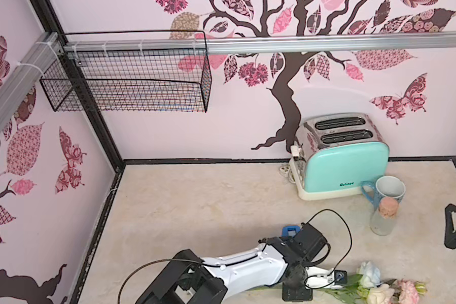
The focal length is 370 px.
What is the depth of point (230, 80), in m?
1.054
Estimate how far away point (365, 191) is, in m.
1.102
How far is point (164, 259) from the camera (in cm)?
51.2
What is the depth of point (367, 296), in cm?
87.2
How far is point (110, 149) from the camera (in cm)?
118.5
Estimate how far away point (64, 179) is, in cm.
97.9
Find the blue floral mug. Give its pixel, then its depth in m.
(387, 185), 1.048 m
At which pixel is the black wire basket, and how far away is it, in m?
(156, 80), 0.806 m
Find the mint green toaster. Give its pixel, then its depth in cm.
(333, 154), 100.6 cm
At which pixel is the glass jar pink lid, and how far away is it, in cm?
(381, 223), 103.6 cm
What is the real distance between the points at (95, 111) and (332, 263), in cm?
80.8
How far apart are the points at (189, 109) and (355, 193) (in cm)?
53.9
